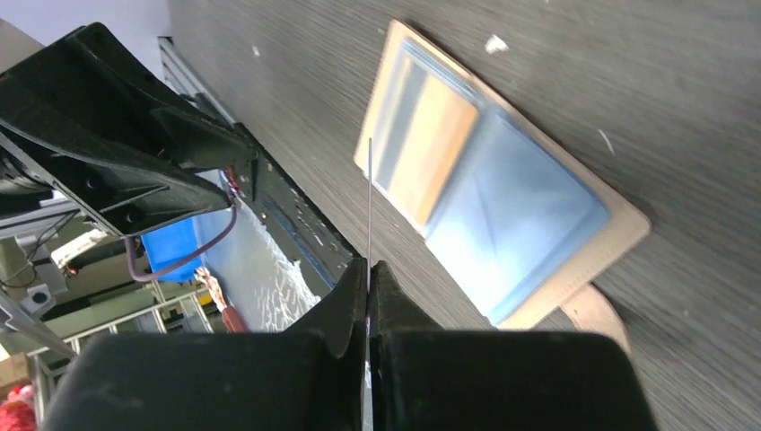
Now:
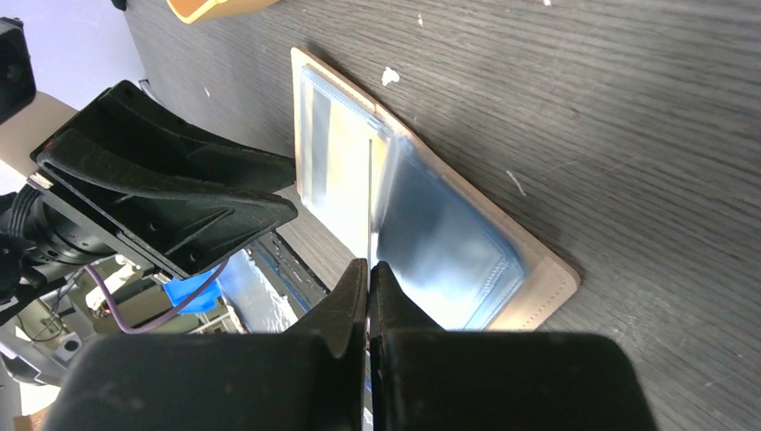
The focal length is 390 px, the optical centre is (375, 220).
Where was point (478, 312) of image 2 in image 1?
[544, 256]
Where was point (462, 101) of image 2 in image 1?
[569, 69]
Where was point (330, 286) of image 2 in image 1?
[360, 249]
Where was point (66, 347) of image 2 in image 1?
[34, 298]
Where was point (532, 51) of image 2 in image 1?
[652, 28]
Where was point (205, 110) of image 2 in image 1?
[245, 69]
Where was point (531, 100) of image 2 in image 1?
[640, 69]
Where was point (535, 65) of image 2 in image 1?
[652, 39]
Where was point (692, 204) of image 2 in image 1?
out of view
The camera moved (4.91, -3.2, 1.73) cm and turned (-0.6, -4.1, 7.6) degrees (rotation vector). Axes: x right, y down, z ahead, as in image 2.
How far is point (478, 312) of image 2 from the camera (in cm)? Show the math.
Same point in image 1: (544, 256)
Lens distortion: small
Without the rotation = (544, 256) rotated by (0.6, 4.1, -7.6) degrees = (581, 228)
Disparity in x = 581 - 478 = 103 px
Pixels from centre = 581 - 375 = 206 px
Depth = (focal length · move right - pixels from centre · move ahead) / disparity = (390 · 4.91 - 206 · 1.73) / 103 = (1914.9 - 356.38) / 103 = 1558.52 / 103 = 15.1 cm
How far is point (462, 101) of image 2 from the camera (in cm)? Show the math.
Same point in image 1: (569, 69)
Lens distortion: small
Without the rotation = (569, 69) rotated by (0.6, 4.1, -7.6) degrees = (583, 31)
Disparity in x = 583 - 462 = 121 px
Pixels from centre = 583 - 375 = 208 px
Depth = (focal length · move right - pixels from centre · move ahead) / disparity = (390 · 4.91 - 208 · 1.73) / 121 = (1914.9 - 359.84) / 121 = 1555.06 / 121 = 12.9 cm
